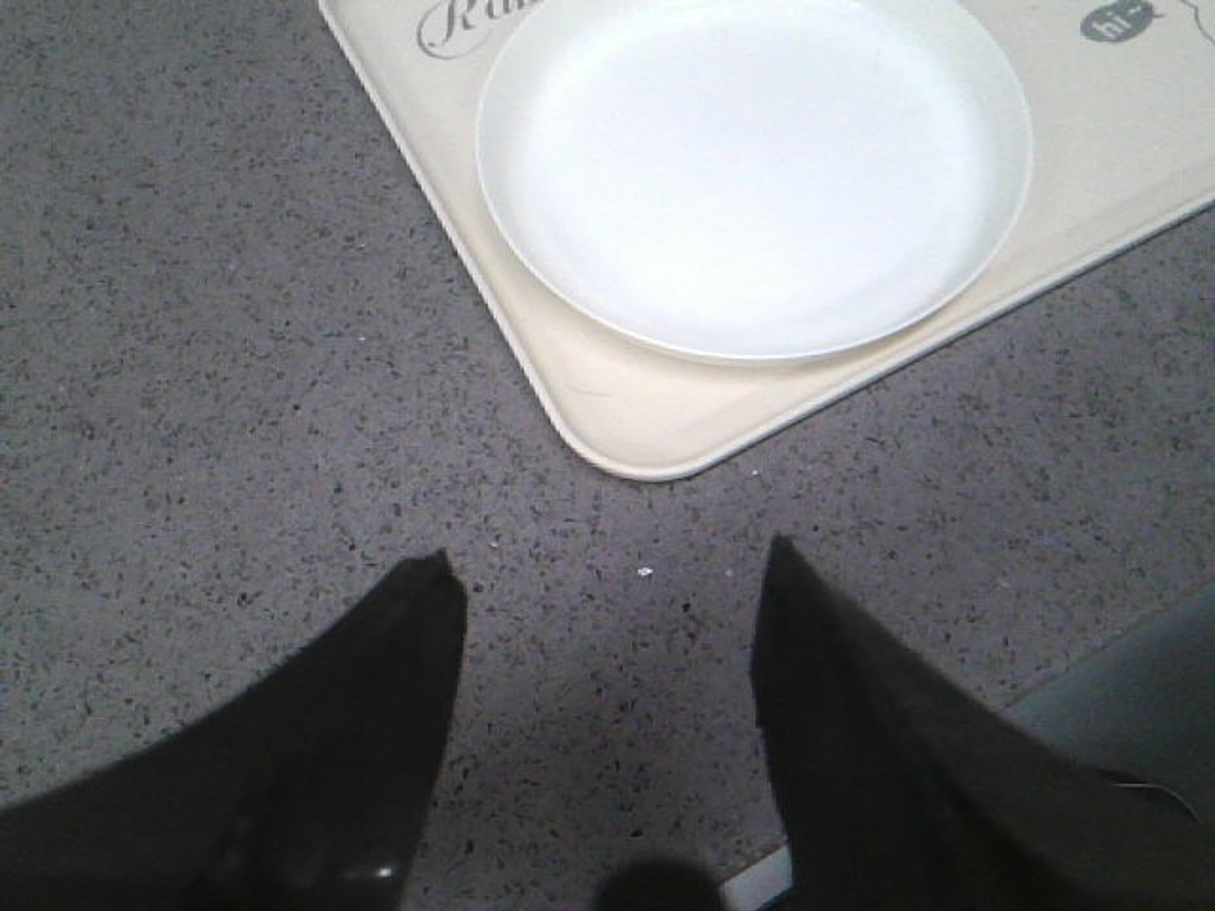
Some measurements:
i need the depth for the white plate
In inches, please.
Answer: I'd say 12.9 in.
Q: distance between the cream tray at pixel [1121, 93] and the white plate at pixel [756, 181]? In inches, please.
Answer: I'd say 5.3 in.
